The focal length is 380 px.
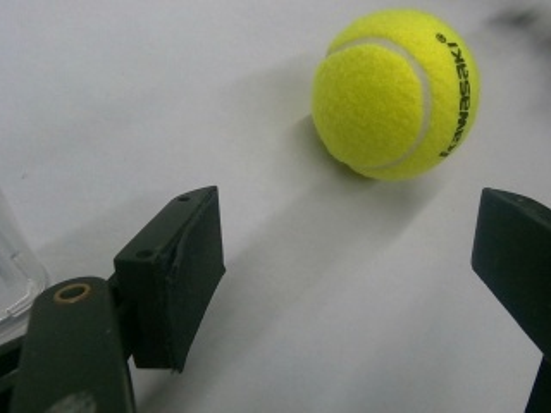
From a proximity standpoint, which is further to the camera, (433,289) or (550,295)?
(433,289)

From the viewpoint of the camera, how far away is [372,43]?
12.7 centimetres

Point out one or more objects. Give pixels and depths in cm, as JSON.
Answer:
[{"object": "ball", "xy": [396, 92], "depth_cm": 12.2}]

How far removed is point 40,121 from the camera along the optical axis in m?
0.142

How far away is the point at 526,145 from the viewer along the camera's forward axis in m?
0.228

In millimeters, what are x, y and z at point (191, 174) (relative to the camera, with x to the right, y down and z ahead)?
(-32, -12, 149)

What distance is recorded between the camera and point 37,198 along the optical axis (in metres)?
0.129

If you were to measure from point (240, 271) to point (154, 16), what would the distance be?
0.432 feet

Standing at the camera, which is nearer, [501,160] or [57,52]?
[57,52]

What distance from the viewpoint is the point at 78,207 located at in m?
0.131

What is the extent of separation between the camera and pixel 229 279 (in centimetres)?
13.2

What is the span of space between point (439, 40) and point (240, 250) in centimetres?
10.2

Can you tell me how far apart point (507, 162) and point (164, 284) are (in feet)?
0.716

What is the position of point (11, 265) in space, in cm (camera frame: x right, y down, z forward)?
(-7.8, 1.8, 11.8)

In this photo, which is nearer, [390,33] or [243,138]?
[390,33]

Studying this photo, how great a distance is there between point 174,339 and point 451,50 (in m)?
0.124

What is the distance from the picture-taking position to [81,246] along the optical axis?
125 mm

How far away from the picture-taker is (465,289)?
15.9 cm
